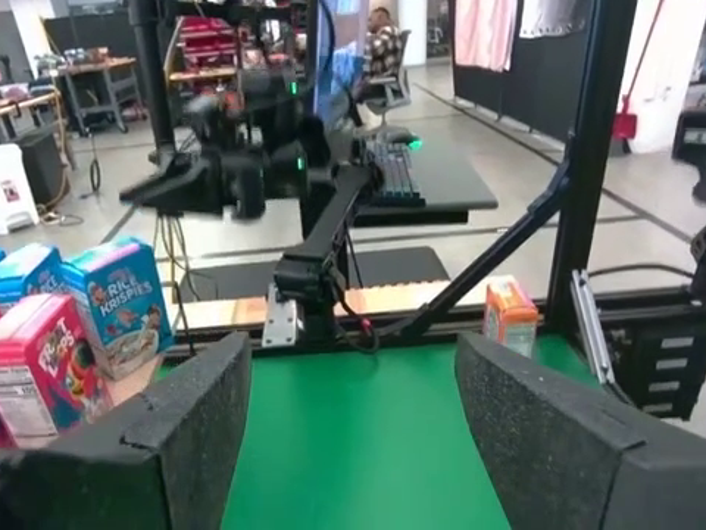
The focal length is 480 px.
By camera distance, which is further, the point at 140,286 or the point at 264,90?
the point at 264,90

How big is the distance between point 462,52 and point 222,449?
20.581 ft

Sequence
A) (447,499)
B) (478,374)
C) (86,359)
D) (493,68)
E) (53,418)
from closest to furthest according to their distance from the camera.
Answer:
(478,374)
(53,418)
(86,359)
(447,499)
(493,68)

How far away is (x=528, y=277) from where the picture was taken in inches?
94.42

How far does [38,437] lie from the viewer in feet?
1.09

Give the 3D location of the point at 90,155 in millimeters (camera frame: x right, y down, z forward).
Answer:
(-2812, -1174, 4861)

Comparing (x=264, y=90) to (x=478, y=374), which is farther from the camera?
(x=264, y=90)

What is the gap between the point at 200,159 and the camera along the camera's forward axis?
469 mm

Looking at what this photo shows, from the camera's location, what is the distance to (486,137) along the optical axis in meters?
4.92

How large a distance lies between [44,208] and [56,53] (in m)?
2.18

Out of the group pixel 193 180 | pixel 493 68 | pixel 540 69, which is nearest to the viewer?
pixel 193 180

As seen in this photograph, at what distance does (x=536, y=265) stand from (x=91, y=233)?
291.3 centimetres

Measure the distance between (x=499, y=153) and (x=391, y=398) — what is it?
413.4 cm

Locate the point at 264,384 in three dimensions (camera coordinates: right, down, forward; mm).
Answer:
(-124, 166, 649)

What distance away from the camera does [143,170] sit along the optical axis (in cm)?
444.5

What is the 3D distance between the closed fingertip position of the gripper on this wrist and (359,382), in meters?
0.56

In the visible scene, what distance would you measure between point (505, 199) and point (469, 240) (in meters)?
0.71

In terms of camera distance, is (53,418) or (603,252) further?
(603,252)

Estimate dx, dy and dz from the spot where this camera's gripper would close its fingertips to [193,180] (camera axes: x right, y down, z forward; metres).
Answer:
(-0.155, -0.102, 0.340)

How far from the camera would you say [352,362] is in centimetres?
68.5

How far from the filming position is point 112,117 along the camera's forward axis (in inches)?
212.97

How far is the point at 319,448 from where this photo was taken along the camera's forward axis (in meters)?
0.55

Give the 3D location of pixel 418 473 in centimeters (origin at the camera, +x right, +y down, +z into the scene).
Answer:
(7.0, 22.5, 51.9)

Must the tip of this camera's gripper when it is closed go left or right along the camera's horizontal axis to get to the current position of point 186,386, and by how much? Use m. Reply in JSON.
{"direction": "left", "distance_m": 0.027}

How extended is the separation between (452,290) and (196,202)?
380 mm

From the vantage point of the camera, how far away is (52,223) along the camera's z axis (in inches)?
136.37

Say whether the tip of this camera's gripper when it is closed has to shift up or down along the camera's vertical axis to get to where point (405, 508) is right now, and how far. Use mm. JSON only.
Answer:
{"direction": "down", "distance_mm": 225}
